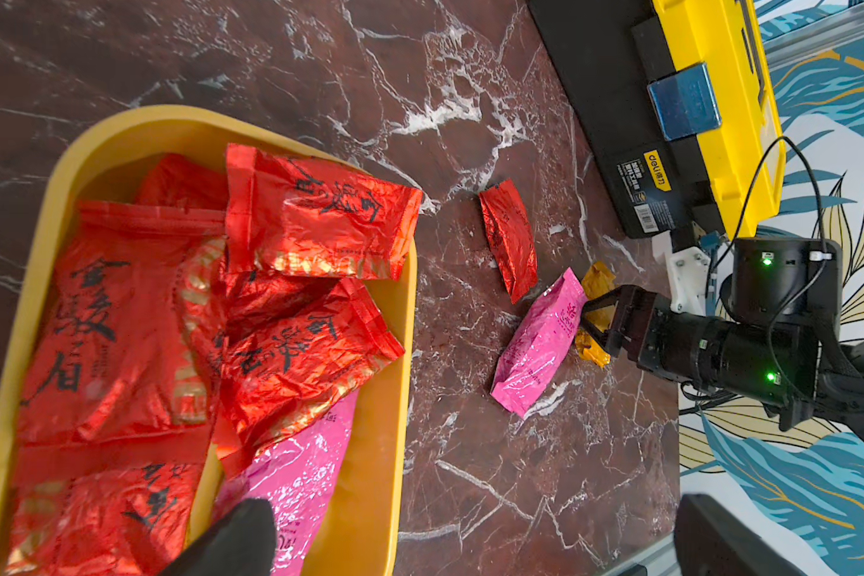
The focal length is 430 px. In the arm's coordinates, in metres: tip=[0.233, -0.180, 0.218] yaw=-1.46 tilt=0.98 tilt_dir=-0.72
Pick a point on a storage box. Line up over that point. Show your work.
Storage box: at (101, 169)
Spot straight below the gripper: (227, 418)
Error right in the image ≈ -0.054 m
Error up in the image ≈ 0.102 m
Image right, in the arm's axes = (cos(yaw), sin(yaw)) = (cos(-1.46), sin(-1.46)) = (0.111, -0.994)
Image up, in the arm's axes = (-sin(yaw), cos(yaw)) = (0.994, 0.111)
Move = error right * image right + error up * image up = -0.054 * (0.111, -0.994) + 0.102 * (0.994, 0.111) = (0.095, 0.065) m
Goal = tip + move = (0.233, -0.180) + (0.095, 0.065) = (0.328, -0.115) m
Distance to move = sqrt(0.095^2 + 0.065^2) = 0.115 m
Lined up before moving (within 0.02 m)? 0.115 >= 0.02, so no
